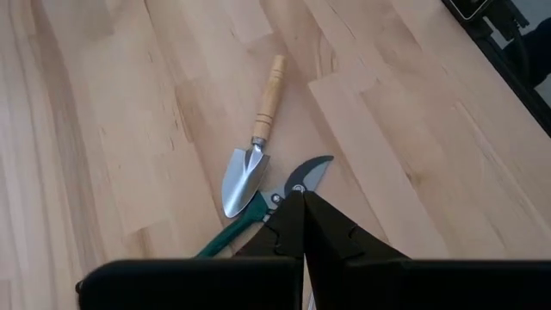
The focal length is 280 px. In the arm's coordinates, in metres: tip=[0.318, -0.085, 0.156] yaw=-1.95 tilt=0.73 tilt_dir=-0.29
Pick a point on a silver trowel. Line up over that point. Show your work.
Silver trowel: at (250, 158)
Spot straight below the gripper: (303, 241)
Error right in the image: about -0.050 m
Error up in the image: about 0.079 m
Image right, in the arm's axes = (cos(yaw), sin(yaw)) = (cos(-1.95), sin(-1.95)) = (-0.370, -0.929)
Image up, in the arm's axes = (-sin(yaw), cos(yaw)) = (0.929, -0.370)
Move = error right * image right + error up * image up = -0.050 * (-0.370, -0.929) + 0.079 * (0.929, -0.370) = (0.092, 0.017) m
Target = tip + move = (0.318, -0.085) + (0.092, 0.017) = (0.410, -0.068) m
Distance to move = sqrt(0.092^2 + 0.017^2) = 0.094 m
Lined up before the move (within 0.02 m)? 0.094 >= 0.02, so no
